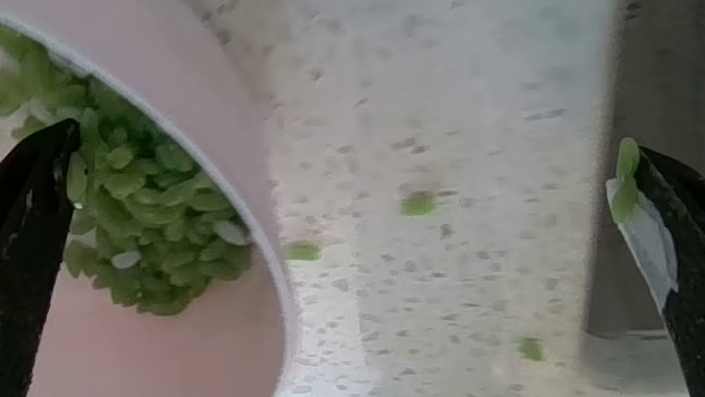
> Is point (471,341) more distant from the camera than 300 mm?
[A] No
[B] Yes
[A]
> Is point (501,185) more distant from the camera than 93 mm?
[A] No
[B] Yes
[B]
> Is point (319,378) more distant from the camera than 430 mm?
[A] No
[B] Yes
[A]
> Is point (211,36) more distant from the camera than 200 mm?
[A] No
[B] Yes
[A]
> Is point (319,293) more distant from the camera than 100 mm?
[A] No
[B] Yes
[B]
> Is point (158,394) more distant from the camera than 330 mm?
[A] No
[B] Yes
[A]
